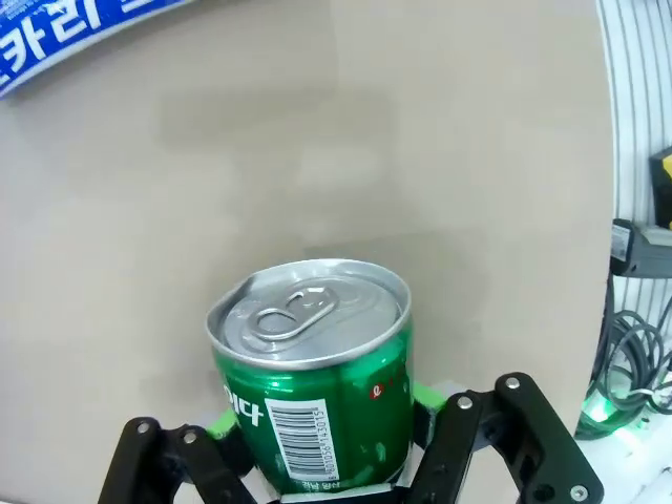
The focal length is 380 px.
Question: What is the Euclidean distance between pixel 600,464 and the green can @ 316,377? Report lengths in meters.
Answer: Approximately 0.418 meters

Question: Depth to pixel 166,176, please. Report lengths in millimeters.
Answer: Approximately 122 millimeters

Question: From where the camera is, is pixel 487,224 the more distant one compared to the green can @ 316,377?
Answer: Yes

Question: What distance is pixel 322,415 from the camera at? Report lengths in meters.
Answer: Approximately 0.095 meters

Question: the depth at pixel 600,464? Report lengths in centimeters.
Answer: Approximately 31.8 centimeters

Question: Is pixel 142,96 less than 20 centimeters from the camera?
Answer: Yes

